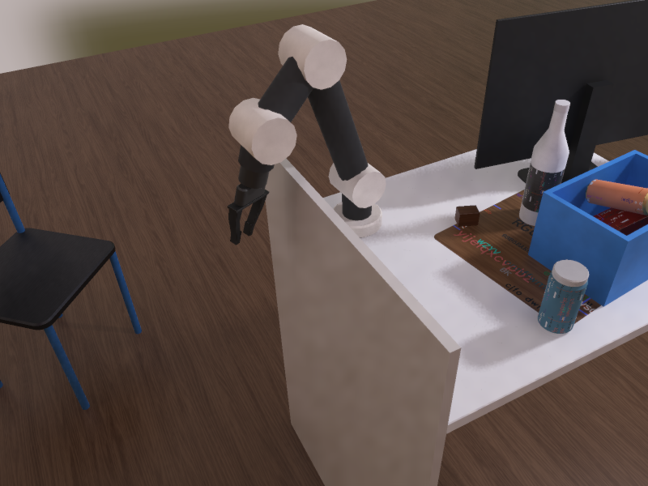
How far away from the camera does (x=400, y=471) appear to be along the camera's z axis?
1.178 meters

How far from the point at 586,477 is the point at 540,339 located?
3.345 feet

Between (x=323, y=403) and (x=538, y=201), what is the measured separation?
754mm

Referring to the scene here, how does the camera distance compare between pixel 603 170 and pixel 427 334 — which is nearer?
pixel 427 334

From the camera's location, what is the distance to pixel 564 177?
1.506m

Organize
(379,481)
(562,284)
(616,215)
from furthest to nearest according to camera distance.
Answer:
(379,481), (616,215), (562,284)

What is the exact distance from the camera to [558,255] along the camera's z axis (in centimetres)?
123.9

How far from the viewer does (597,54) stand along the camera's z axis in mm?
1319

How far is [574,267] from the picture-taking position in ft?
3.512

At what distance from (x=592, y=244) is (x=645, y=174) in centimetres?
30.1

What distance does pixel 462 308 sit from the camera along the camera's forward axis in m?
1.194

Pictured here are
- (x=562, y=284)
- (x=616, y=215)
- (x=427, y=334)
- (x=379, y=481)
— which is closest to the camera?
(x=427, y=334)

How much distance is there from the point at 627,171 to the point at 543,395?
1.054 metres

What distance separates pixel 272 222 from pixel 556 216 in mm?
658

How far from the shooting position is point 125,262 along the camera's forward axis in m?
2.765

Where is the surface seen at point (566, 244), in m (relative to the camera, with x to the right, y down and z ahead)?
(0.502, 0.003, 1.208)

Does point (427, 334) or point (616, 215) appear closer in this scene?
point (427, 334)

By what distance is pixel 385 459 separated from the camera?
1243mm

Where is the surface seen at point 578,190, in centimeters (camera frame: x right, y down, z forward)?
(55.2, -11.3, 126.5)

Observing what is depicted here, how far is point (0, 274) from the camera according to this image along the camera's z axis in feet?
6.624

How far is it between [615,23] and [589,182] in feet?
1.172

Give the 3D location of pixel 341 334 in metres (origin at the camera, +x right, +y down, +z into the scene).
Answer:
(0.037, 0.194, 1.245)
